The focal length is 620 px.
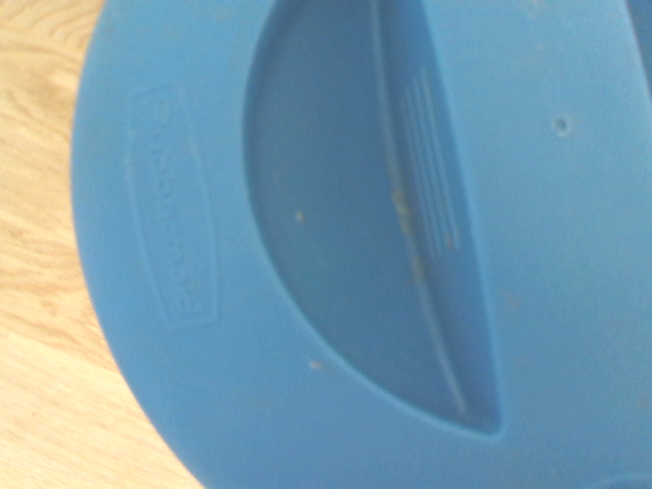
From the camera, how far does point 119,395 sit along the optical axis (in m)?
0.322

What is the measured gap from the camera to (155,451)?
1.050 ft

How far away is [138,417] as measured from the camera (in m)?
0.321

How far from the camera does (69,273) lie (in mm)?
328
